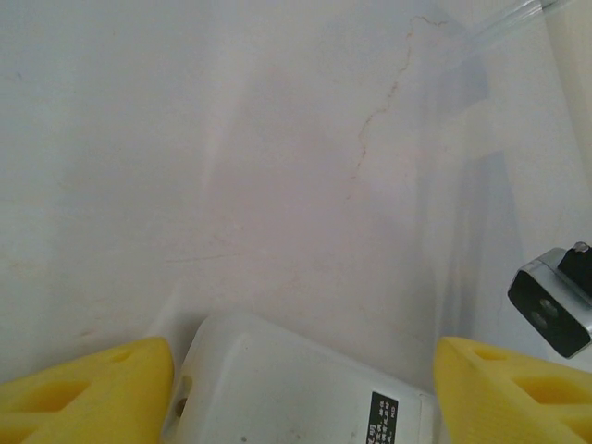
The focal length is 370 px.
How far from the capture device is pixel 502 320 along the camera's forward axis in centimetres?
25.3

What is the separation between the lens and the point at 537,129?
0.43 metres

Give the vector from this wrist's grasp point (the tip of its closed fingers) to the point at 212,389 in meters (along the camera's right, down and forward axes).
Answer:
(-0.022, 0.006, -0.005)

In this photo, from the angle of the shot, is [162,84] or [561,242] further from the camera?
[561,242]

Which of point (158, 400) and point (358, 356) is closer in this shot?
point (158, 400)

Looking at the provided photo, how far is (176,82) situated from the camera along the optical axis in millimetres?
123

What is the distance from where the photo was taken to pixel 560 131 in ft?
1.69

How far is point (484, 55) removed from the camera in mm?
358

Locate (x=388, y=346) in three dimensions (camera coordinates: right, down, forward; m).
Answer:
(0.042, 0.057, 0.166)

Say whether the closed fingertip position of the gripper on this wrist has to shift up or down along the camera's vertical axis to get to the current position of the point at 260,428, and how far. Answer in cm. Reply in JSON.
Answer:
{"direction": "down", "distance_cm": 1.9}

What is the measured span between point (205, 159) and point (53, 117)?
0.04 meters

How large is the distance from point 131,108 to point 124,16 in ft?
0.10

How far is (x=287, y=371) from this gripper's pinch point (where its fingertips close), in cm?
1.3

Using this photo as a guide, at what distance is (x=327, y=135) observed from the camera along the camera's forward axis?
6.69 inches

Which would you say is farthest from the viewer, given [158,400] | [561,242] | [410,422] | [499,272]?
[561,242]

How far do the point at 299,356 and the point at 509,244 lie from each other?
0.25 meters

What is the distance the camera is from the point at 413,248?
7.76 inches

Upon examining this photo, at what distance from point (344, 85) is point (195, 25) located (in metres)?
0.08

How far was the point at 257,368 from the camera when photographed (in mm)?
97

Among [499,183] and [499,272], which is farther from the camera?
[499,183]

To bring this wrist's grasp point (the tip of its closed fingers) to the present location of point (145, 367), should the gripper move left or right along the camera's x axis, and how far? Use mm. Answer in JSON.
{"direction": "left", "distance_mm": 35}

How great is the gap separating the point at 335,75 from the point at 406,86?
2.83 inches

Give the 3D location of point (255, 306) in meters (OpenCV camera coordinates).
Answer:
(-0.014, 0.029, 0.125)

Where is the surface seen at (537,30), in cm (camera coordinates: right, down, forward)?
(38.1, -30.2, 56.7)

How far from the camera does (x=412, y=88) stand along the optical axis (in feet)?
0.78

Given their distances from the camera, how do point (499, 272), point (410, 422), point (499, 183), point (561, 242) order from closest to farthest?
point (410, 422)
point (499, 272)
point (499, 183)
point (561, 242)

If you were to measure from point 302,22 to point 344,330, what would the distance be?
0.14 metres
